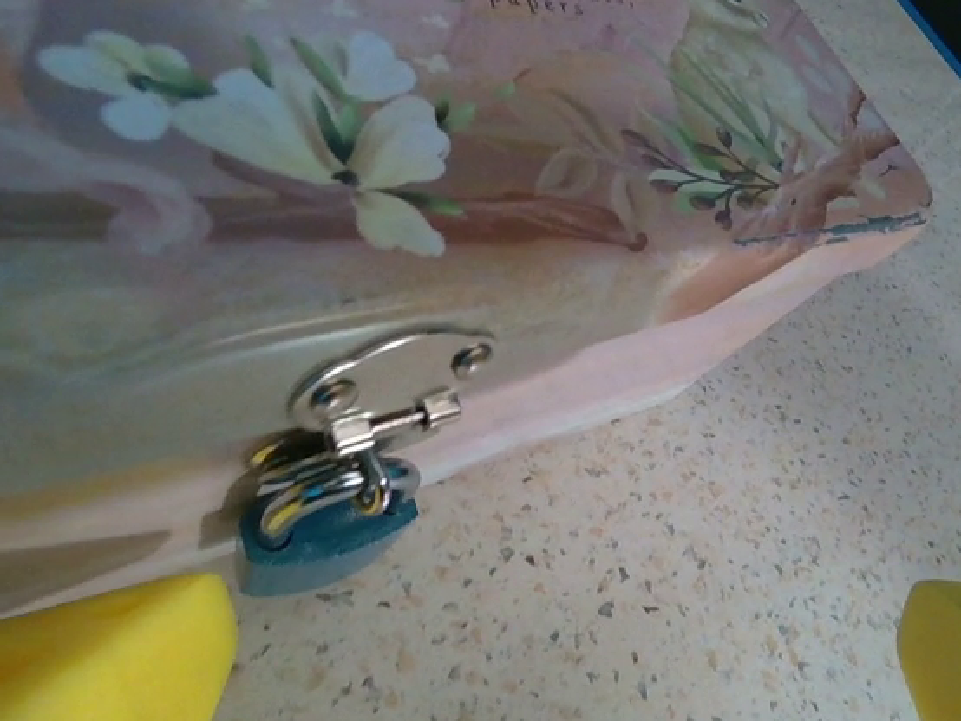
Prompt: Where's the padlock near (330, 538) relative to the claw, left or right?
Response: Left for the padlock near (330, 538).

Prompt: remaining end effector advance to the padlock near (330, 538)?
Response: 0.5 cm.

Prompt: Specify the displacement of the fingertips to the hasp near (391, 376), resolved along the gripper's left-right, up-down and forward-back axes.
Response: 1.9 cm left, 3.9 cm up and 0.5 cm back to get there.

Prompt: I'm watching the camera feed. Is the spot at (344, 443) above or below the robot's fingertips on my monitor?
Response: In the picture, the spot at (344, 443) is above the robot's fingertips.

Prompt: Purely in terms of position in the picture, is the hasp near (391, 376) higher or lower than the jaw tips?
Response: In the picture, the hasp near (391, 376) appears higher than the jaw tips.

